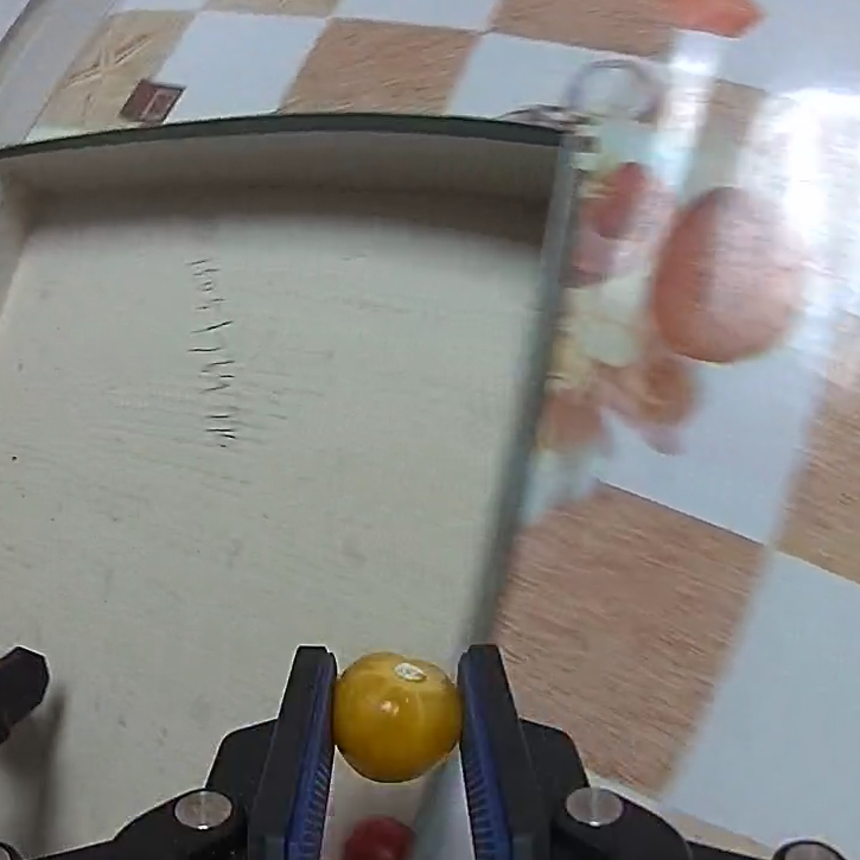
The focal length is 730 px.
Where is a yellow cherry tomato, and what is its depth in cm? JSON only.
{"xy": [394, 707], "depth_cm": 10.7}
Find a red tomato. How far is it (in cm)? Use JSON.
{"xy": [374, 858], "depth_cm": 15.5}
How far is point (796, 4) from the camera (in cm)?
17.5
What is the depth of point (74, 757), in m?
0.199
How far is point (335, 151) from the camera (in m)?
0.187
